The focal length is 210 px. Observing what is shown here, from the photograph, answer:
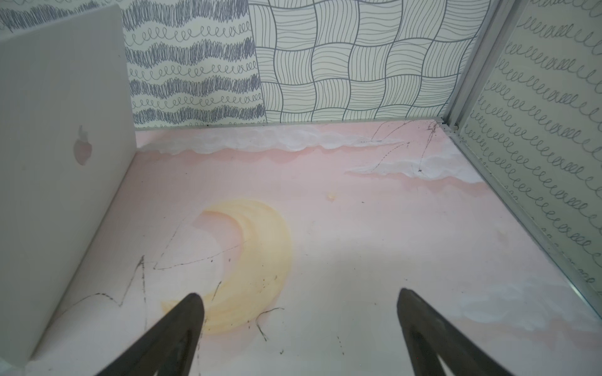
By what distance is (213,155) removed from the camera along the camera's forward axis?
0.375 meters

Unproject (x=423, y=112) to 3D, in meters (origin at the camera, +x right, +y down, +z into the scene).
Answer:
(0.267, -0.140, 0.449)

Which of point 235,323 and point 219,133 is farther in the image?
point 219,133

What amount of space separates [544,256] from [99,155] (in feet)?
1.704

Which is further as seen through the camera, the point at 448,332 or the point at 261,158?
the point at 261,158

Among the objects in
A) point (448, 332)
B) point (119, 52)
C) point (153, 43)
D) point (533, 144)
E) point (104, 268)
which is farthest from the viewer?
point (153, 43)

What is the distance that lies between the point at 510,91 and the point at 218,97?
0.509 metres

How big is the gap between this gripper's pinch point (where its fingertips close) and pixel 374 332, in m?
0.137

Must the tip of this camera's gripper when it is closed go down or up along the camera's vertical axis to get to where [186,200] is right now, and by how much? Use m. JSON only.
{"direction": "up", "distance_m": 0.028}

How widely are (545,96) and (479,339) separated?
0.324 meters

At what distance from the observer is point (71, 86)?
19.5 cm

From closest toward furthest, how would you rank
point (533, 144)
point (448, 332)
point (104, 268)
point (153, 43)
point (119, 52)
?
point (448, 332), point (104, 268), point (119, 52), point (533, 144), point (153, 43)

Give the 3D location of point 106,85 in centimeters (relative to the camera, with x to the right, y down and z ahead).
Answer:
(-23.3, -11.2, 25.6)

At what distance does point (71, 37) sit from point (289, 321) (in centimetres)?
31.6

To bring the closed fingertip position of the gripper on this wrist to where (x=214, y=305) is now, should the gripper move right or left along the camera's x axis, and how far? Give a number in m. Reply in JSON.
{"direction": "left", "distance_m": 0.083}

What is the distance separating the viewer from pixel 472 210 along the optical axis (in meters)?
0.272

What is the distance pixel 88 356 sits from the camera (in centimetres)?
18.5

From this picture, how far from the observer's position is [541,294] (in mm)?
203

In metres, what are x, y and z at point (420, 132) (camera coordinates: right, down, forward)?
(0.233, -0.091, 0.399)

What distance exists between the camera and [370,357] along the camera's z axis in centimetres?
17.7

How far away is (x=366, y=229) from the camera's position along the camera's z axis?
261mm

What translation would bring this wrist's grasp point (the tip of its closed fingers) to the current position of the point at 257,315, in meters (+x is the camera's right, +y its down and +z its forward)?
(-0.039, 0.067, 0.106)

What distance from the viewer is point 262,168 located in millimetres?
349

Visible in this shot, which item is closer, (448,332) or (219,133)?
(448,332)

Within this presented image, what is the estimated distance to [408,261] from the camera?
0.759 feet

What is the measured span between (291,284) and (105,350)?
17.2cm

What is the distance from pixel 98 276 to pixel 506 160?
59.7 centimetres
